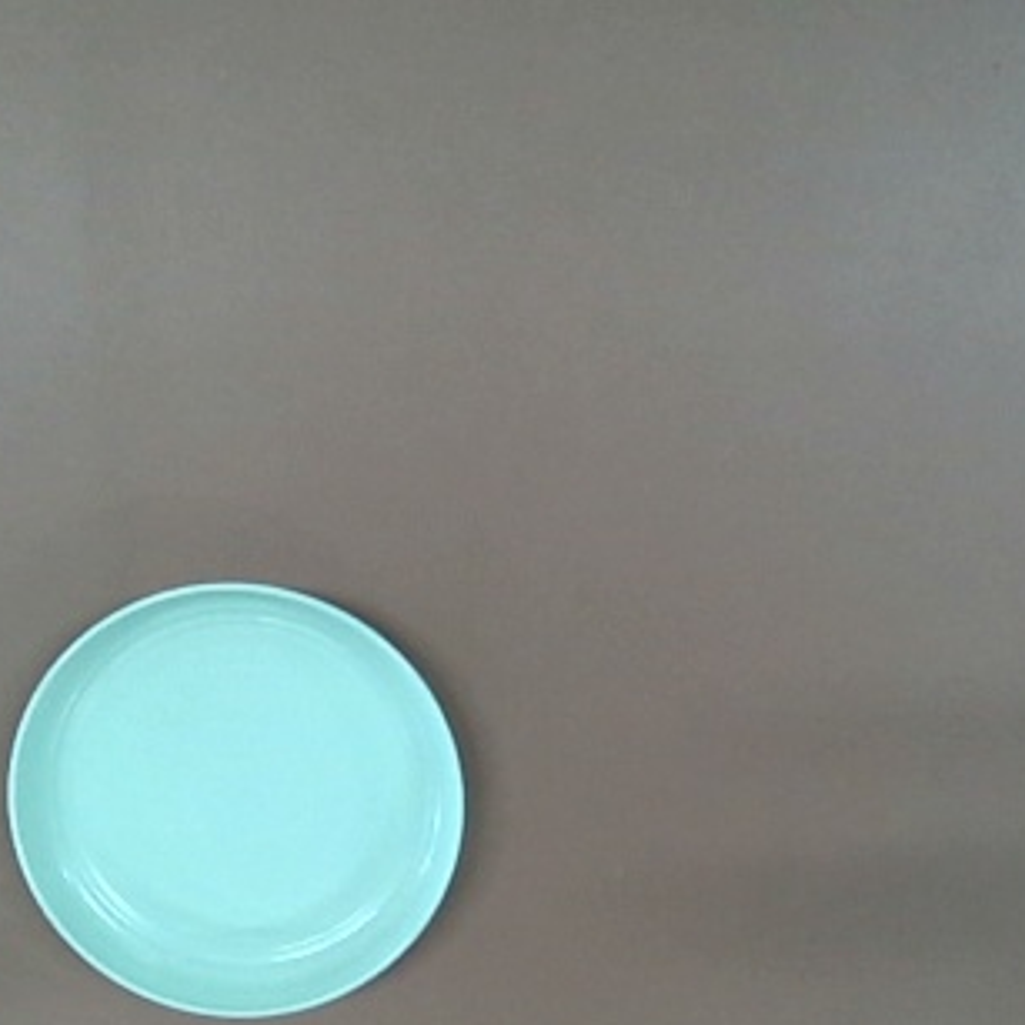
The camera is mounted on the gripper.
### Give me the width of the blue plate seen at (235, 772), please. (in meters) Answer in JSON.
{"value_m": 0.198}

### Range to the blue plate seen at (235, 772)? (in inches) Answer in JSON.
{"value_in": 23.0}

